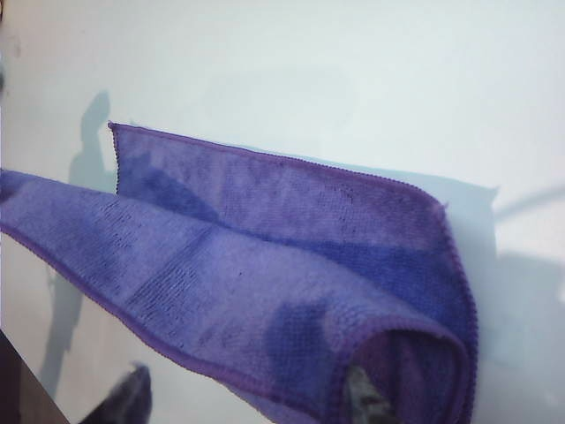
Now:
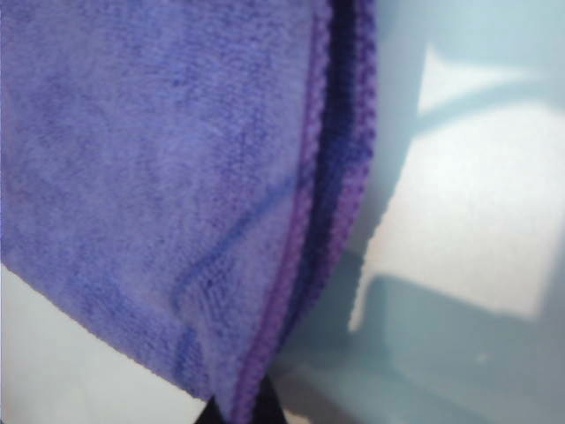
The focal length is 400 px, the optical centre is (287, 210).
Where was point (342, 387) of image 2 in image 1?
out of view
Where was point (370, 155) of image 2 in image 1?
[472, 295]
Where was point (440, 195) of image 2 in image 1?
[515, 320]
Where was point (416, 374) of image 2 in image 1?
out of view
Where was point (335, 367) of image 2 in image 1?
out of view
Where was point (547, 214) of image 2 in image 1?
out of view
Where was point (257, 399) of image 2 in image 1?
on the gripper
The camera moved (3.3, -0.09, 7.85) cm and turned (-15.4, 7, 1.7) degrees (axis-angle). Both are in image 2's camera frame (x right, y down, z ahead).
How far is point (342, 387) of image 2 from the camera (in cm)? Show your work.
Same point in image 1: out of view, so can't triangulate
Depth ≈ 10.3 cm
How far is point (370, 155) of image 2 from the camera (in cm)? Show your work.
Same point in image 1: (472, 295)
Lens distortion: small
Corrected for the turn = (472, 295) rotated by (15.4, -7, -1.7) degrees = (413, 180)
Parallax in x = 413 − 370 = 43 px
Pixels from centre = 413 − 287 = 126 px
Depth = (focal length × move right − pixels from centre × move ahead) ÷ parallax = (400 × 3.3 − 126 × 7.85) ÷ 43 = (1320 − 989.1) ÷ 43 = 330.9 ÷ 43 = 7.7 cm
